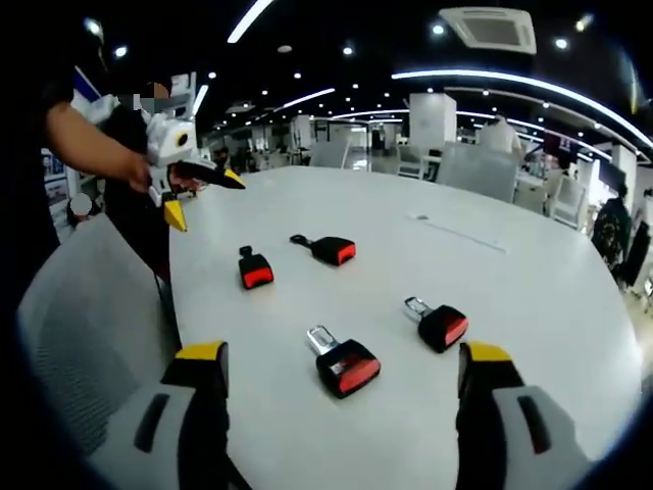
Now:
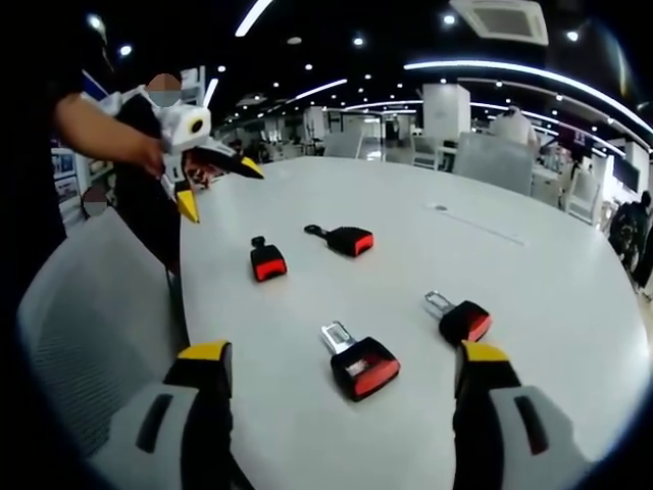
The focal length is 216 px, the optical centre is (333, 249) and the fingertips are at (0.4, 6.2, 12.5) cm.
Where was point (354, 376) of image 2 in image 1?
[338, 375]
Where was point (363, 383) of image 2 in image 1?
[347, 381]
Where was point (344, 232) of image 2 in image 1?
[328, 241]
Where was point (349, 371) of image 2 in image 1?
[333, 369]
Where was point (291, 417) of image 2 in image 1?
[280, 415]
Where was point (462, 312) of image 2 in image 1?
[439, 316]
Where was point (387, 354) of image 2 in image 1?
[368, 355]
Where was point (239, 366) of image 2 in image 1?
[231, 369]
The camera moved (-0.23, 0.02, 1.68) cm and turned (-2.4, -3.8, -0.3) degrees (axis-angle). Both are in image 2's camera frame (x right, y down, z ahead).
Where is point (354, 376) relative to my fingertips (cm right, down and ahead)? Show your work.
In image 1: (338, 375)
Lens distortion: significant, but it mostly cancels in the depth
Without the rotation = (338, 375) rotated by (2.4, 3.8, 0.3) degrees = (351, 364)
Parallax in y = 364 − 376 = -12 px
Pixels from centre = 364 − 249 = 115 px
Depth = (focal length × move down − pixels from centre × move ahead) / parallax = (216 × 0.02 − 115 × 1.68) / (-12) = (4.32 − 193.2) / (-12) = -188.88 / (-12) = 15.7 cm
Right of the camera ≈ 1.7 cm
Down from the camera ≈ 10.5 cm
From the fingertips = (right, down, depth) − fingertips = (1.7, 10.5, 15.7) − (0.4, 6.2, 12.5) = (1.3, 4.3, 3.2) cm
Between the fingers? no
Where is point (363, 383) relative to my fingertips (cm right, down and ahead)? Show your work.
In image 1: (347, 381)
Lens distortion: significant, but it mostly cancels in the depth
Without the rotation = (347, 381) rotated by (2.4, 3.8, 0.3) degrees = (360, 370)
Parallax in y = 370 − 383 = -13 px
Pixels from centre = 370 − 249 = 121 px
Depth = (focal length × move down − pixels from centre × move ahead) / parallax = (216 × 0.02 − 121 × 1.68) / (-13) = (4.32 − 203.28) / (-13) = -198.96 / (-13) = 15.3 cm
Right of the camera ≈ 2.5 cm
Down from the camera ≈ 11.0 cm
From the fingertips = (right, down, depth) − fingertips = (2.5, 11.0, 15.3) − (0.4, 6.2, 12.5) = (2.1, 4.8, 2.8) cm
Between the fingers? no
